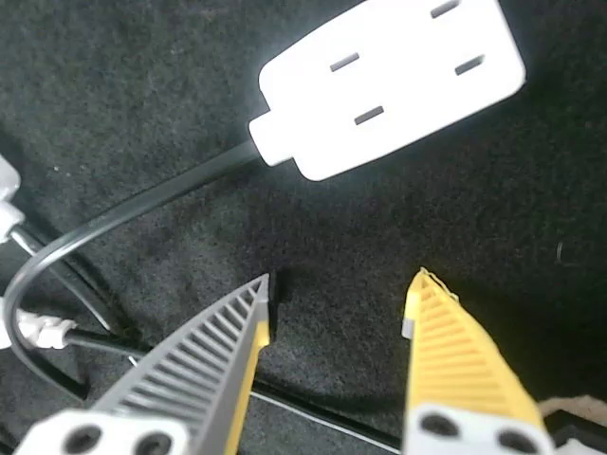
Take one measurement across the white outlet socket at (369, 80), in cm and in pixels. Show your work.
Actual size ≈ 5.7 cm
Endpoints: (252, 136), (503, 17)
Apparent size = √((503 - 252)² + (136 - 17)²) = 278 px
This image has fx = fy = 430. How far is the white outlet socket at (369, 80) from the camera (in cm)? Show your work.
Depth = focal length · actual size / apparent size = 430 · 5.7 / 278 = 8.8 cm
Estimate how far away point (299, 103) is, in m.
0.10
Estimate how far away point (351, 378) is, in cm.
13.2
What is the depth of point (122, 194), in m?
0.13
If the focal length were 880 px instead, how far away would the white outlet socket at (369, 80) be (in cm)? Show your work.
Depth = focal length · actual size / apparent size = 880 · 5.7 / 278 = 18.0 cm
